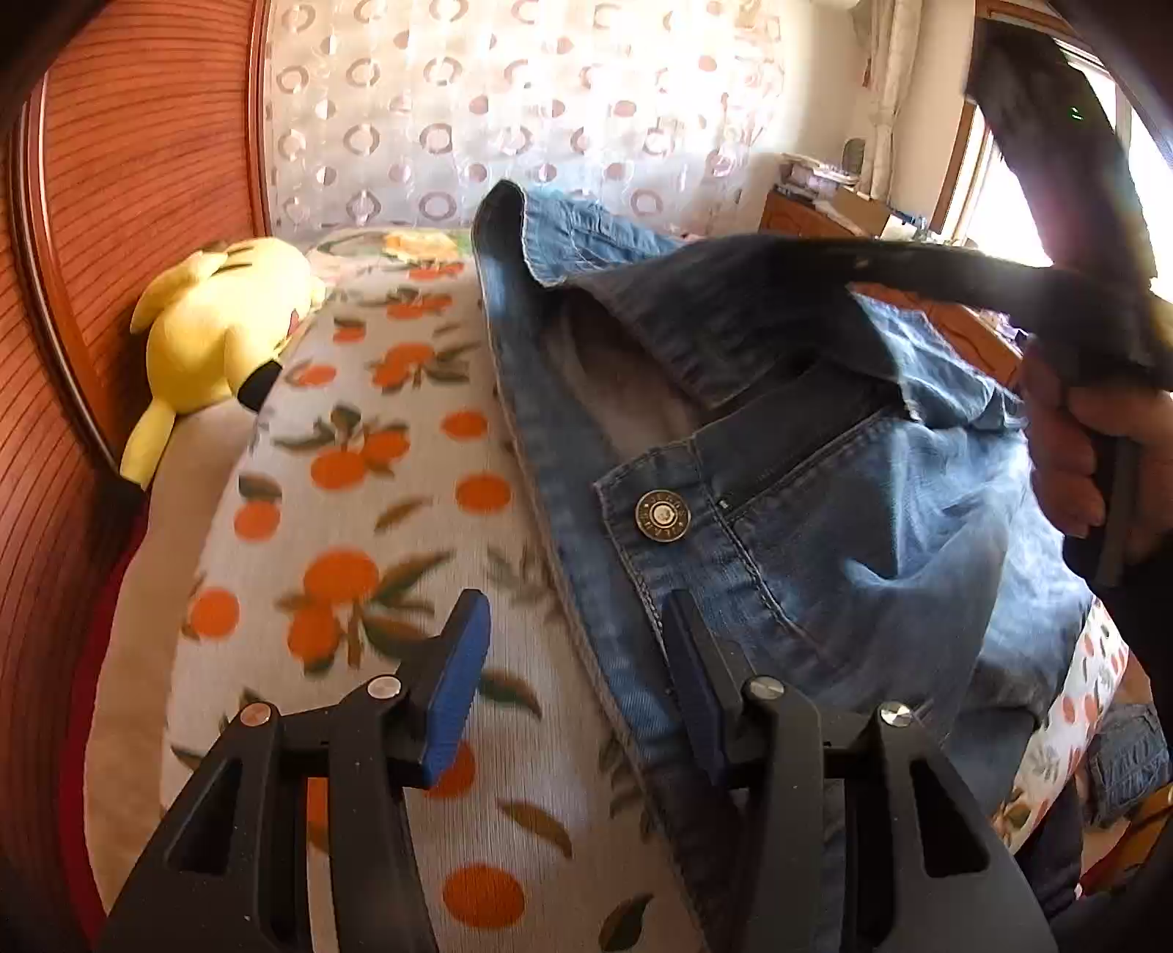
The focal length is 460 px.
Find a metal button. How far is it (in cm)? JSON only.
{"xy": [662, 515], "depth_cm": 15.3}
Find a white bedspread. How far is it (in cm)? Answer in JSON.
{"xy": [352, 454], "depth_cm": 16.5}
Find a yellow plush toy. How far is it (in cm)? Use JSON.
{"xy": [213, 344], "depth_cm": 37.6}
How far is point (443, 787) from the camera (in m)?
0.095
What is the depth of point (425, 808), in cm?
9.0
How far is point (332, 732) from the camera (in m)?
0.062
